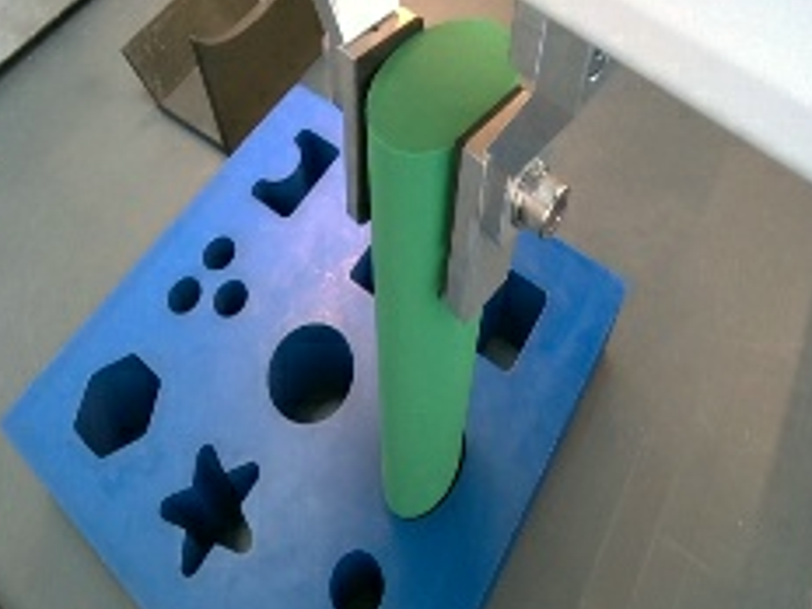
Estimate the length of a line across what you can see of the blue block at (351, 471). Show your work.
Real size ~ 23.0 cm
Edge pixels: (93, 319), (503, 561)
Apparent size = sqrt((503 - 93)**2 + (561 - 319)**2) = 476 px
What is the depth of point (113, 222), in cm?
39.0
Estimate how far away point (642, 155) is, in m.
0.379
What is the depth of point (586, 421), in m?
0.301
